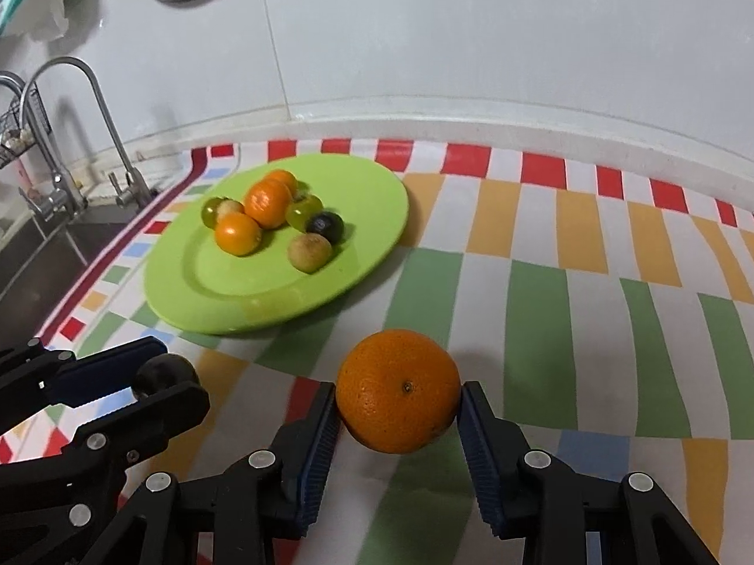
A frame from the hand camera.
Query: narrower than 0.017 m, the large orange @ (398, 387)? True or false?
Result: false
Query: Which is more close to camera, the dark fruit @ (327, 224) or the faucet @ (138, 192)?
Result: the dark fruit
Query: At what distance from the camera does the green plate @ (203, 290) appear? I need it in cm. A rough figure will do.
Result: 23 cm
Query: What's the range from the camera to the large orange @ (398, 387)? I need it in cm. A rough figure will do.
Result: 10 cm
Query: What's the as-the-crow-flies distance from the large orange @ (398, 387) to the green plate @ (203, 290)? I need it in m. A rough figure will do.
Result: 0.19 m
